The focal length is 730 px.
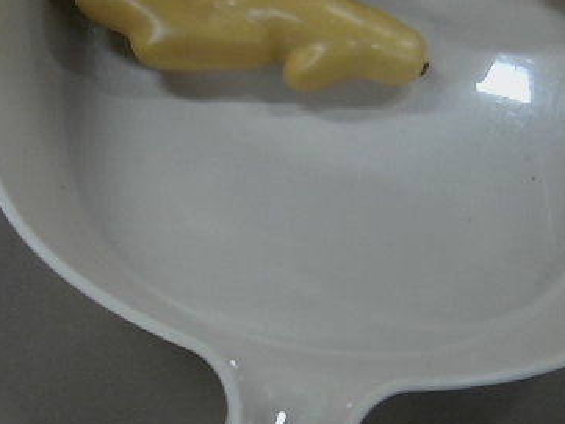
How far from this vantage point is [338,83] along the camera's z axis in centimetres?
26.5

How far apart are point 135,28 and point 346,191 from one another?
0.09 metres

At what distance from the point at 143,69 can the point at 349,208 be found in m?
0.09

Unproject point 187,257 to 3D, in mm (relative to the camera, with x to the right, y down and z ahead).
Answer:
(-32, 15, 246)

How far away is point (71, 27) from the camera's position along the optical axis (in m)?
0.26

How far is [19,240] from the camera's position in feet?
0.81

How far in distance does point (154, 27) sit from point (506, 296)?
14.7cm

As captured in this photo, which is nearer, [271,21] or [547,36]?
[271,21]

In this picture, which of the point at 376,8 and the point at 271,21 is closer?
the point at 271,21

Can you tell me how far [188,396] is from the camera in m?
0.23

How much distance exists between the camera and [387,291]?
246mm

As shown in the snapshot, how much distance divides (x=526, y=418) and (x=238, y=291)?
10.4cm

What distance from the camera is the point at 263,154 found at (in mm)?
257

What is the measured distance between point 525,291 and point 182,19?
0.15 m

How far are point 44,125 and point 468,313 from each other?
0.507 ft

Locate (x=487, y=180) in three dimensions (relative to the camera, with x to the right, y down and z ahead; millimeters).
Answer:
(72, -11, 257)

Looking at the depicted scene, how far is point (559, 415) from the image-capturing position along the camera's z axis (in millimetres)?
238

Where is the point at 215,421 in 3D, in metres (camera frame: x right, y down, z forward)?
(-0.022, 0.068, 0.233)

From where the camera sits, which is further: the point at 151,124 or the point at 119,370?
the point at 151,124

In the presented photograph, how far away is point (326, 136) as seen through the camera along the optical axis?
25.9 centimetres

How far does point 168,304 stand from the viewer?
23.9 centimetres
